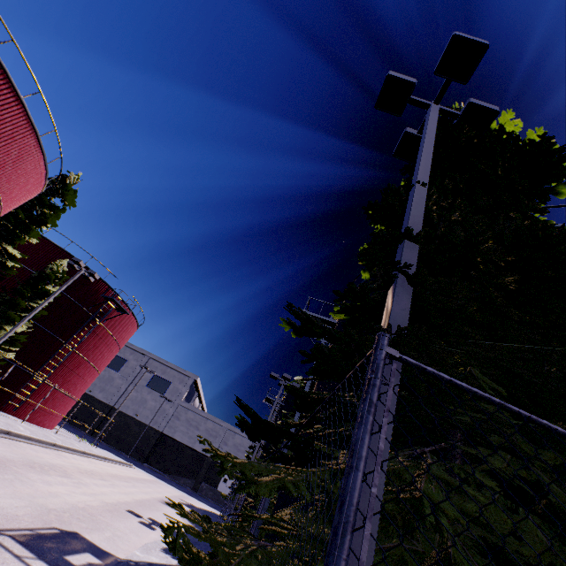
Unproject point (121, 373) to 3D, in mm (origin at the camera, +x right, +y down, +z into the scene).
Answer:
(-30761, 17277, 53938)

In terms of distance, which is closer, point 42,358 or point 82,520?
point 82,520

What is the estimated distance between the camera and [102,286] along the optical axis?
27516 mm

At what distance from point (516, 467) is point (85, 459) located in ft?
89.9

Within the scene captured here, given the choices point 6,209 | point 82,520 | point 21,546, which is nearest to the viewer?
point 21,546

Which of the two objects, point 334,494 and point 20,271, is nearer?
point 334,494

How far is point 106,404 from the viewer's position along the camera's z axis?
166ft

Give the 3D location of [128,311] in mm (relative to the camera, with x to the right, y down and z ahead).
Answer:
(-16666, 3104, 30562)

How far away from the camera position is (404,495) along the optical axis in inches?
96.8

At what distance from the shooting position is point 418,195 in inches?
154

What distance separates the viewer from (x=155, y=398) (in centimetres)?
5241

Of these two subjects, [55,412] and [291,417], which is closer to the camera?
[291,417]

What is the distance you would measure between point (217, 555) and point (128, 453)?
5790 centimetres

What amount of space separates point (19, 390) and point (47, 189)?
1573 cm

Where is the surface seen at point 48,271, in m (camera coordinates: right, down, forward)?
(-18.23, -0.93, 21.97)

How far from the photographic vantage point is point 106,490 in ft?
47.8

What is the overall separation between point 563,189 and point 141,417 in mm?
60042

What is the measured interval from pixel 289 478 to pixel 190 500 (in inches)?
1458

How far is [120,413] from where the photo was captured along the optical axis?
50125 mm

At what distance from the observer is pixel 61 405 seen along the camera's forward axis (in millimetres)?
26359

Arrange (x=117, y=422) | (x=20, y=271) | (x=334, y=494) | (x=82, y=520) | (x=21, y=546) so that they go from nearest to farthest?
(x=334, y=494), (x=21, y=546), (x=82, y=520), (x=20, y=271), (x=117, y=422)

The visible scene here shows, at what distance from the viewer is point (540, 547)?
7.24 ft

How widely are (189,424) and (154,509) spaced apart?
38.2m
